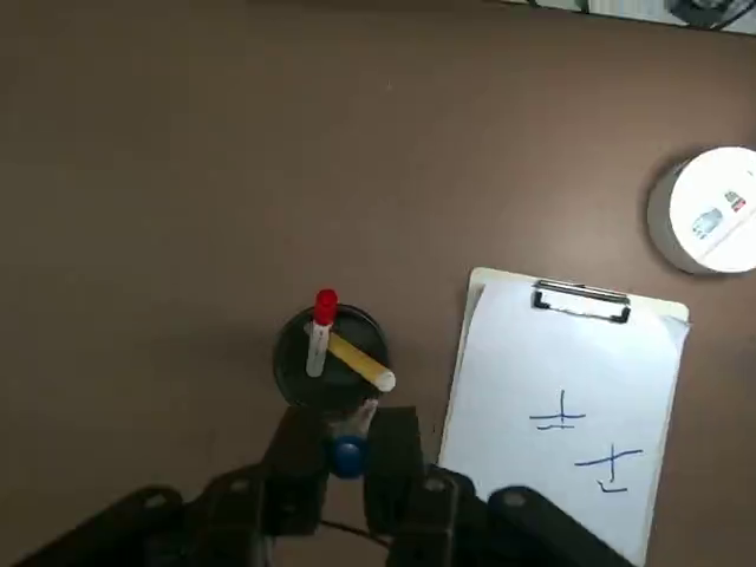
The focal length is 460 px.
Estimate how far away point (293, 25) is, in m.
0.443
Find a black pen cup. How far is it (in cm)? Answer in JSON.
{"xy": [331, 362], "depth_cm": 41.7}
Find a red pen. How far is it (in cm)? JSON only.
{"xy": [321, 321], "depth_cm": 33.4}
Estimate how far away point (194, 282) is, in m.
0.440
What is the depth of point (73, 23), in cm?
43.6
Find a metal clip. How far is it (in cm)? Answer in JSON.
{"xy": [579, 298], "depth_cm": 44.5}
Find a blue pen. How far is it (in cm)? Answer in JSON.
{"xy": [347, 456], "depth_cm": 12.8}
